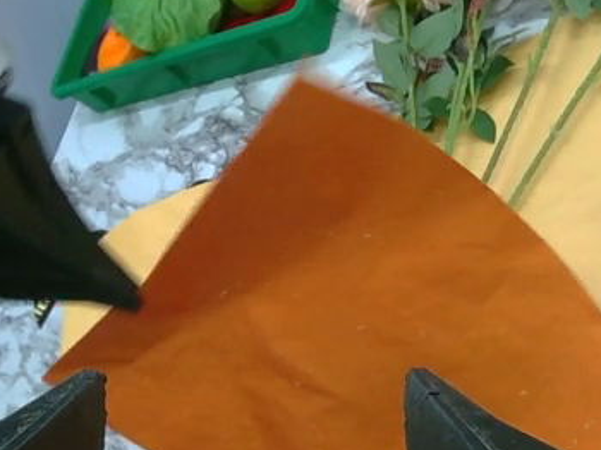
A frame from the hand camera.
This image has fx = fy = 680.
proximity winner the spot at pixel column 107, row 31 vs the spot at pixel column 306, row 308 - the spot at pixel column 306, row 308
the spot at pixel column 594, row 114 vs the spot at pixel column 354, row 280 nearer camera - the spot at pixel column 354, row 280
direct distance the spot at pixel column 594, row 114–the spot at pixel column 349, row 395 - 26.0 cm
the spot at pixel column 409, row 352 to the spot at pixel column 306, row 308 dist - 5.7 cm
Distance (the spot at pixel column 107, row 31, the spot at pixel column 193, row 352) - 59.4 cm
